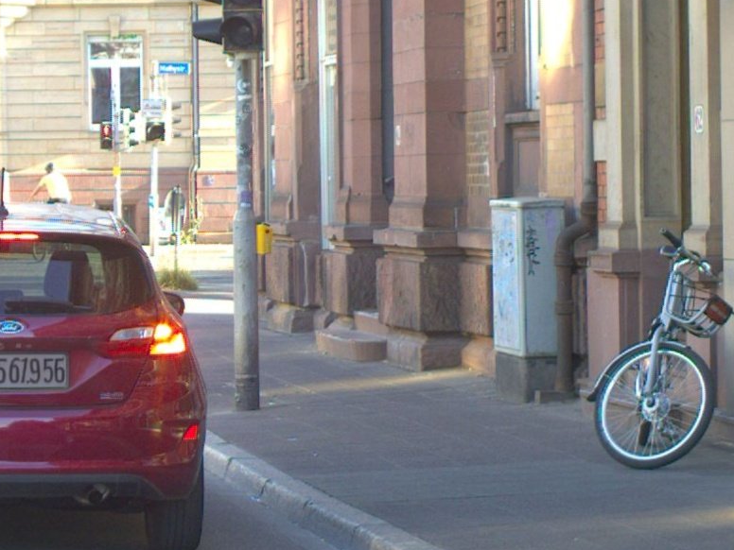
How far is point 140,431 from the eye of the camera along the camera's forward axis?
13012 millimetres

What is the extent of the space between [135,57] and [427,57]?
47.6m

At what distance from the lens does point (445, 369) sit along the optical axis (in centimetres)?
2356

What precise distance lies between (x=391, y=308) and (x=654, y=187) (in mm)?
7133

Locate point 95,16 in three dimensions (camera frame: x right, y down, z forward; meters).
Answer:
(-6.00, -5.68, 71.34)

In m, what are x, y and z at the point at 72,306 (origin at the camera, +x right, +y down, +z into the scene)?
(-1.18, 0.13, 12.93)

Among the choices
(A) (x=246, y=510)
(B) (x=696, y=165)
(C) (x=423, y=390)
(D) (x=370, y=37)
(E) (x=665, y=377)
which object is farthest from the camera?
(D) (x=370, y=37)

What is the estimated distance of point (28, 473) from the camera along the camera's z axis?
1289 cm

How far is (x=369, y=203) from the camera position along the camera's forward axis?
87.2 ft

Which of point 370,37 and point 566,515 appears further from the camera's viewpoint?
point 370,37

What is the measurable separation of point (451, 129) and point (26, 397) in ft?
36.1

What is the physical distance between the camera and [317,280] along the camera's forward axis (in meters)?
28.9

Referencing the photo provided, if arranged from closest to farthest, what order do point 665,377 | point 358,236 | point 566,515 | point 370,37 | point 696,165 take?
point 566,515 < point 665,377 < point 696,165 < point 370,37 < point 358,236

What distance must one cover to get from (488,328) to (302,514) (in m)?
8.15

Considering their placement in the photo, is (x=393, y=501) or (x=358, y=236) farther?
(x=358, y=236)

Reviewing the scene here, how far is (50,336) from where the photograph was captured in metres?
13.0

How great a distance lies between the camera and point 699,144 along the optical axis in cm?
1928

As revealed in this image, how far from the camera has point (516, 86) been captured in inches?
900

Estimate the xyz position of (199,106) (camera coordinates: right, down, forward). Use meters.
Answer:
(-3.21, -3.22, 61.98)

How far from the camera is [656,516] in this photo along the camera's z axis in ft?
46.7

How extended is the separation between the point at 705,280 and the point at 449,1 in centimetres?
764

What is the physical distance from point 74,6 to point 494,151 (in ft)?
159
